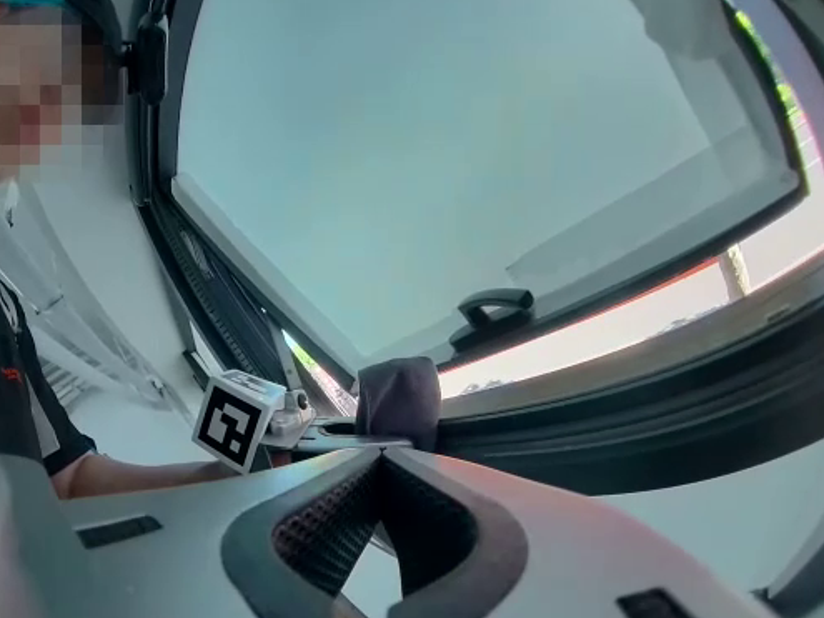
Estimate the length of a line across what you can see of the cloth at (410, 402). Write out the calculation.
Actual size ≈ 8.0 cm
Endpoints: (358, 399), (439, 405)
Size in pixels = √((439 − 358)² + (405 − 399)²) = 81 px
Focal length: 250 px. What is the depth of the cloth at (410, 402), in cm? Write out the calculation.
Depth = focal length × actual size ÷ size in pixels = 250 × 8.0 ÷ 81 = 24.7 cm
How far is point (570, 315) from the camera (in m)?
0.239
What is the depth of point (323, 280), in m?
0.471
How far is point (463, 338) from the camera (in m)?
0.341
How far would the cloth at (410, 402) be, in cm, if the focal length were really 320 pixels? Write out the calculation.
Depth = focal length × actual size ÷ size in pixels = 320 × 8.0 ÷ 81 = 31.6 cm
